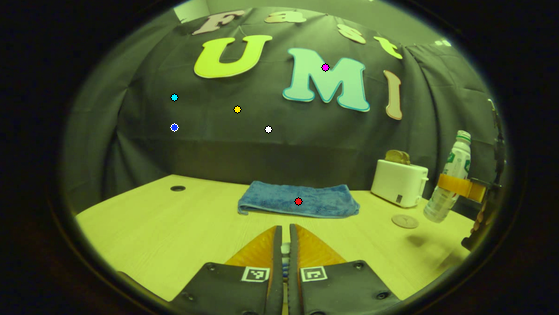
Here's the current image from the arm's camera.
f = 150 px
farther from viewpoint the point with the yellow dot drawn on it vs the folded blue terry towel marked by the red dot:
point with the yellow dot drawn on it
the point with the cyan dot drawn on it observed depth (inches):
20
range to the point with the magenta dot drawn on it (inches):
20
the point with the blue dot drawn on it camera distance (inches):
21
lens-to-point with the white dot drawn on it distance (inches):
21
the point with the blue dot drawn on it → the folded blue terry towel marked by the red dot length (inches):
24
